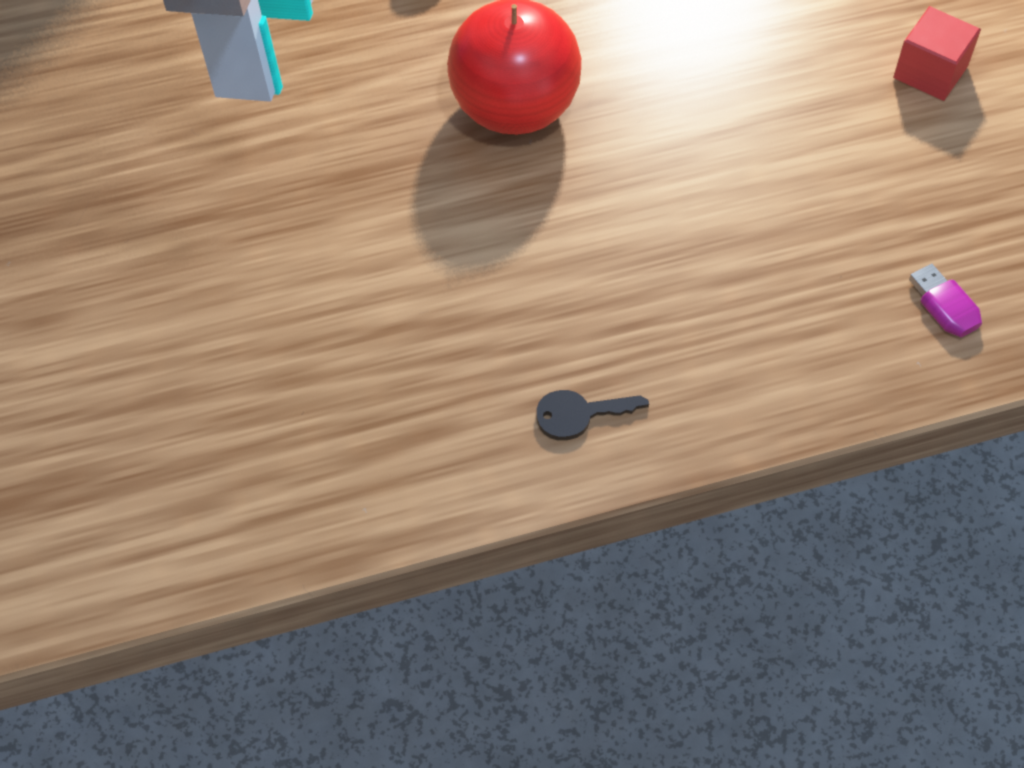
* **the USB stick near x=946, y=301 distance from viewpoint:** 26.9in
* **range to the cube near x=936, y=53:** 28.8in
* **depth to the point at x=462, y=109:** 28.7in
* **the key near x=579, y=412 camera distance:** 26.0in
